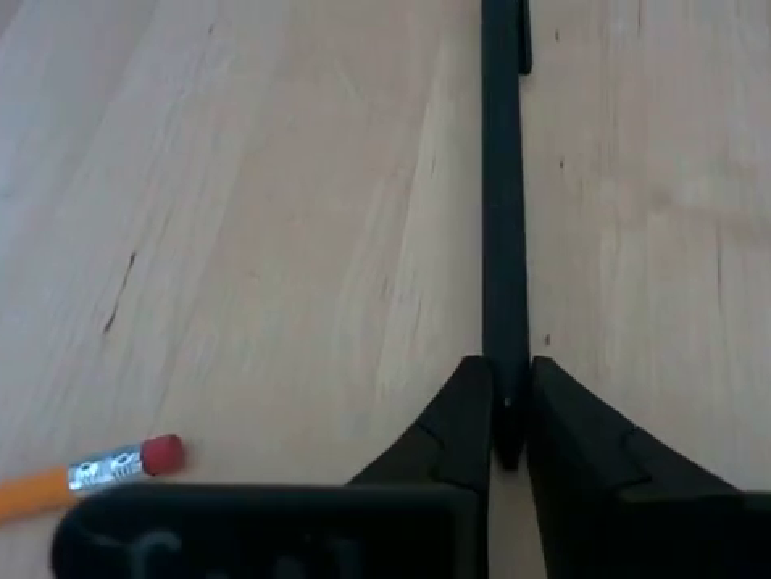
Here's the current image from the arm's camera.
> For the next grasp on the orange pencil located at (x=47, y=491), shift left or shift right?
left
